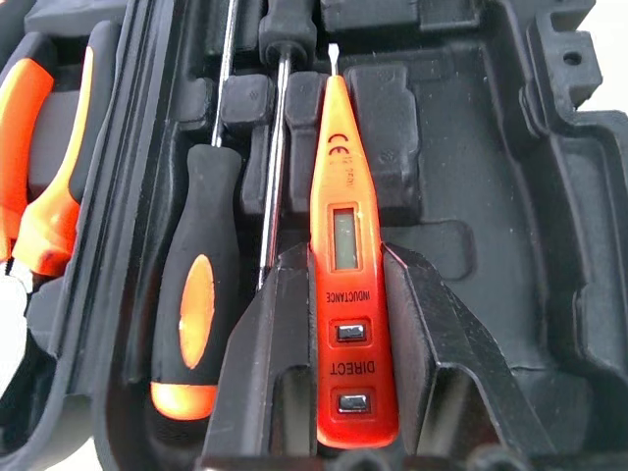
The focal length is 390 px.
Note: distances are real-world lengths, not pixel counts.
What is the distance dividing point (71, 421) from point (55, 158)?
3.57 inches

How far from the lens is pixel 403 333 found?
0.237 ft

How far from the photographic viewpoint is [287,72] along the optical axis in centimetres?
13.5

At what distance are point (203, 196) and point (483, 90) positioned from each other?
10.1cm

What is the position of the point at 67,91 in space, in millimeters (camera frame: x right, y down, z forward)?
(-101, -60, 157)

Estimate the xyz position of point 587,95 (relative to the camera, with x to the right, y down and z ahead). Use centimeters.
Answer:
(7.9, -4.1, 11.1)

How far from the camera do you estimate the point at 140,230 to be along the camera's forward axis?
0.12 metres

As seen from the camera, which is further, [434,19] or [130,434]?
[434,19]

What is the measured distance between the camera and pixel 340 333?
0.08 meters

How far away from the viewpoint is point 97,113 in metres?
0.14

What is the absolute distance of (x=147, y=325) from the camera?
0.366ft

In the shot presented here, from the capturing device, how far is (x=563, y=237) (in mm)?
105

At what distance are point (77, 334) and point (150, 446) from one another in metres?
0.04

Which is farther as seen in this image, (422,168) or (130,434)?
(422,168)

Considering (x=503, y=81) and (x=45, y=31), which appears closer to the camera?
(x=503, y=81)

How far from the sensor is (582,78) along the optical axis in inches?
4.30

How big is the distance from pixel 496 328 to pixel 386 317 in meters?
0.05
